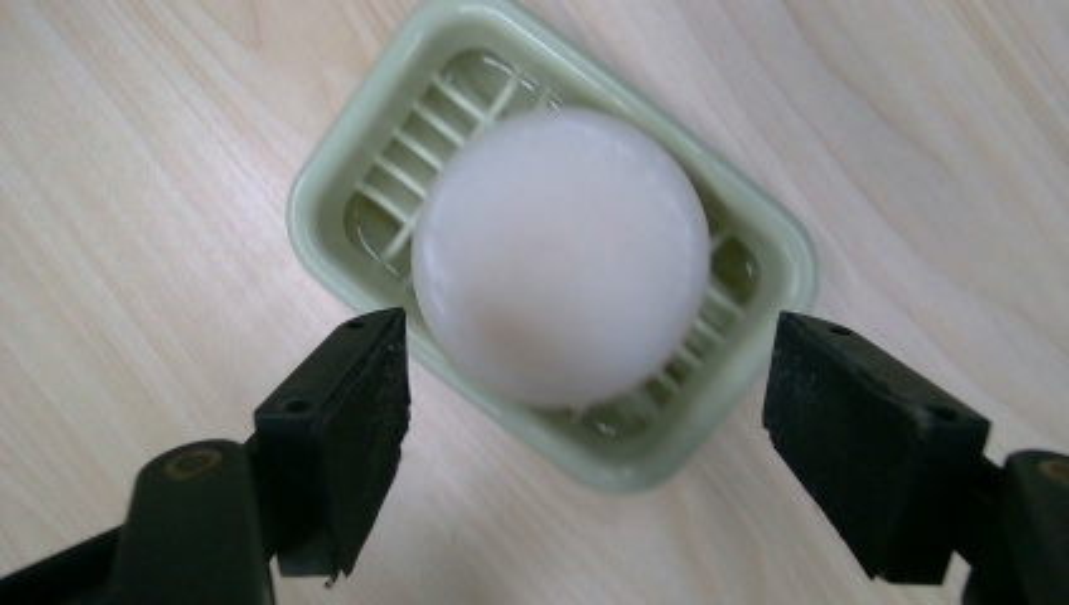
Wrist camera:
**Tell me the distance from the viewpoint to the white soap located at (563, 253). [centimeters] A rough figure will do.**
11 centimeters

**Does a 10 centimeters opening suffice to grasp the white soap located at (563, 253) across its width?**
yes

